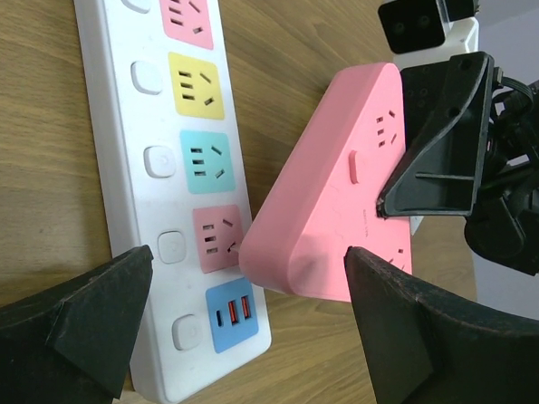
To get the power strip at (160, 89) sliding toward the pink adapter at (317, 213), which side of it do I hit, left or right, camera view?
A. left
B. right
A
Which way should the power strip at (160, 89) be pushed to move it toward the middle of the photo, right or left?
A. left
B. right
B
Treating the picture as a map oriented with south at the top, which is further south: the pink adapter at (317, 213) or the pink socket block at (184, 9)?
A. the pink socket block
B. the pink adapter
A
